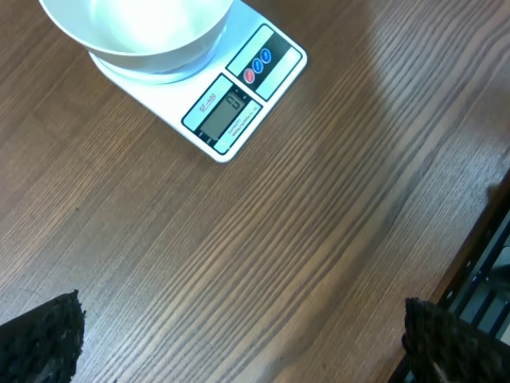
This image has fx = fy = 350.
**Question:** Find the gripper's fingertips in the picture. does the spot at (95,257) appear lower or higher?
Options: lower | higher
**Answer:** higher

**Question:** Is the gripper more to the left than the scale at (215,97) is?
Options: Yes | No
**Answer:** No

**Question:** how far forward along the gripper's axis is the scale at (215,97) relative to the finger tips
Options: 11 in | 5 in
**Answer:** 11 in

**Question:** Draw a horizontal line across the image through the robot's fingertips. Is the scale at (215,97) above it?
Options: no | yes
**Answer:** yes

